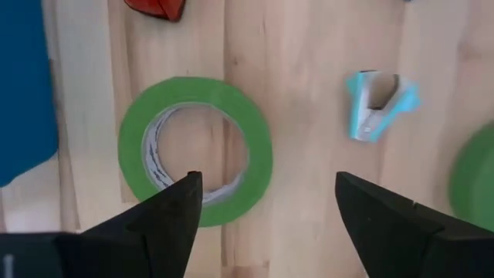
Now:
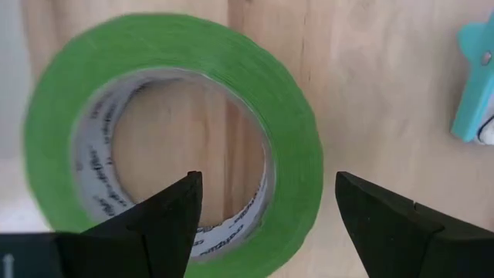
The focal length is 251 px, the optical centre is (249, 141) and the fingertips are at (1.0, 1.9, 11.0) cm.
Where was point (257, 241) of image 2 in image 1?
[239, 195]
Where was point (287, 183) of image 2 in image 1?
[254, 164]
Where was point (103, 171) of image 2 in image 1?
[154, 156]
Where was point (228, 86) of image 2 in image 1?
[224, 111]
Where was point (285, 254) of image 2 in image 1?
[254, 202]
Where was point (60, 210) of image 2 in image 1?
[134, 177]
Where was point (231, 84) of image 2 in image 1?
[225, 110]
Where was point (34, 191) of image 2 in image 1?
[121, 169]
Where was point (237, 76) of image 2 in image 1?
[229, 106]
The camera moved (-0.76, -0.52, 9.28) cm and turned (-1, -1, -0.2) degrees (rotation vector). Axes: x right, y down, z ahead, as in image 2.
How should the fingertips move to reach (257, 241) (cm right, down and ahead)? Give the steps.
In image 1: (239, 195)
Lens distortion: small
Without the rotation = (239, 195) rotated by (1, 1, 0.2) degrees = (243, 190)
Disparity in y = 190 − 241 = -51 px
Pixels from centre = 190 − 141 = 49 px
Depth = (focal length × move down − pixels from centre × move ahead) / disparity = (251 × (-0.52) − 49 × 9.28) / (-51) = (-130.52 − 454.72) / (-51) = -585.24 / (-51) = 11.5 cm
Right of the camera = (x − centre x) × depth / focal length = (257 − 249) × 11.5 / 251 = 0.4 cm
Down from the camera = (y − centre y) × depth / focal length = (241 − 141) × 11.5 / 251 = 4.6 cm
From the fingertips = (right, down, depth) − fingertips = (0.4, 4.6, 11.5) − (1.0, 1.9, 11.0) = (-0.6, 2.7, 0.5) cm
Would the fingertips close on that exact spot? no
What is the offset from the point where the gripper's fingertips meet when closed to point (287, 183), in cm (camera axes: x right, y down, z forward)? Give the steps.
In image 1: (254, 164)
Lens distortion: small
Without the rotation = (254, 164) rotated by (1, 1, 0.2) degrees = (258, 160)
Disparity in x = 258 − 287 = -29 px
Pixels from centre = 258 − 249 = 9 px
Depth = (focal length × move right − pixels from centre × move ahead) / disparity = (251 × (-0.76) − 9 × 9.28) / (-29) = (-190.76 − 83.52) / (-29) = -274.28 / (-29) = 9.5 cm
Right of the camera = (x − centre x) × depth / focal length = (287 − 249) × 9.5 / 251 = 1.4 cm
Down from the camera = (y − centre y) × depth / focal length = (183 − 141) × 9.5 / 251 = 1.6 cm
From the fingertips = (right, down, depth) − fingertips = (1.4, 1.6, 9.5) − (1.0, 1.9, 11.0) = (0.4, -0.3, -1.5) cm
Would the fingertips close on that exact spot? yes
